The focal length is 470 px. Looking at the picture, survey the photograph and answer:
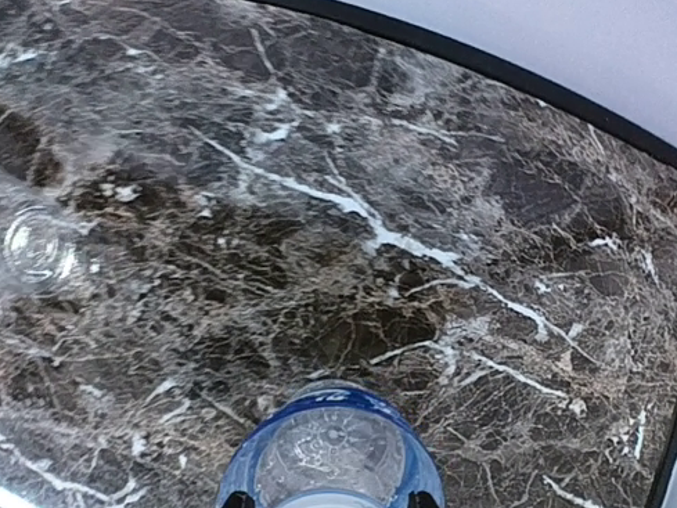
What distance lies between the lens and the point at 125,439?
10.49 inches

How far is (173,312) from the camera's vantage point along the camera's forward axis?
0.927 ft

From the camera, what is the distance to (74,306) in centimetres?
27.6

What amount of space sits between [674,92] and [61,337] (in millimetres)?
485

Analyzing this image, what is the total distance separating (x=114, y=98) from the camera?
0.981 ft

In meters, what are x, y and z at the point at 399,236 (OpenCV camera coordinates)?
(0.039, -0.012, 0.305)

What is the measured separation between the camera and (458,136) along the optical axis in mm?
320

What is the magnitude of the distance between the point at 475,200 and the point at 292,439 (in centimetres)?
24.4

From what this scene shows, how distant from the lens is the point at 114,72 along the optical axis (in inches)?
11.88

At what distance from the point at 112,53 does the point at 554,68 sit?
0.340 meters

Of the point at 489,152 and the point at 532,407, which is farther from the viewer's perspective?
the point at 489,152

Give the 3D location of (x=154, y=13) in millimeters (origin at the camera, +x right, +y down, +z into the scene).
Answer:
(-139, -185, 312)

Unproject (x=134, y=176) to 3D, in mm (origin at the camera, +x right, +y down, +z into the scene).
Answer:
(-135, -52, 292)

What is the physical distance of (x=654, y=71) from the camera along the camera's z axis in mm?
287

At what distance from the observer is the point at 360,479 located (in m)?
0.097

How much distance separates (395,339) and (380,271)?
0.044 m

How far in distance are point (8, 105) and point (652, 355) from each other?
1.760ft

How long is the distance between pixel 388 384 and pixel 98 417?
0.620ft

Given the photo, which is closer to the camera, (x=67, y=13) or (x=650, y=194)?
(x=67, y=13)

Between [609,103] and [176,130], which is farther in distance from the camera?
[609,103]

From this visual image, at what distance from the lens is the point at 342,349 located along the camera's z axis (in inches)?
11.42
